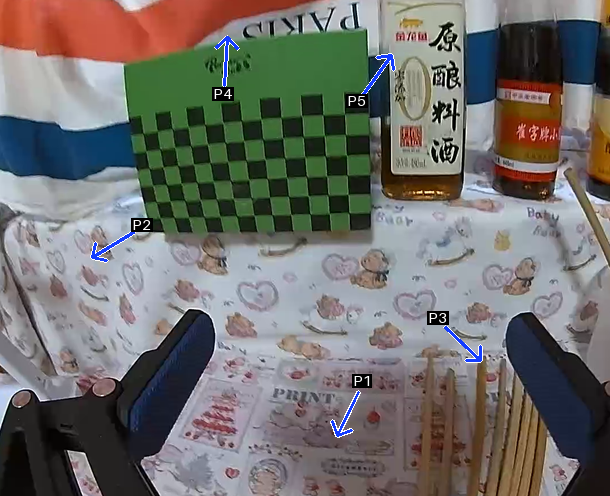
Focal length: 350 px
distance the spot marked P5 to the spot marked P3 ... 27.6 centimetres
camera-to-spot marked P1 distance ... 23.8 centimetres
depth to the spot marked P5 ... 22.2 centimetres
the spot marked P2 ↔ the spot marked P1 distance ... 28.4 centimetres
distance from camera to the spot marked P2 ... 31.2 centimetres
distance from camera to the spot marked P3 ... 28.2 centimetres
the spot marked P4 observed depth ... 29.3 centimetres
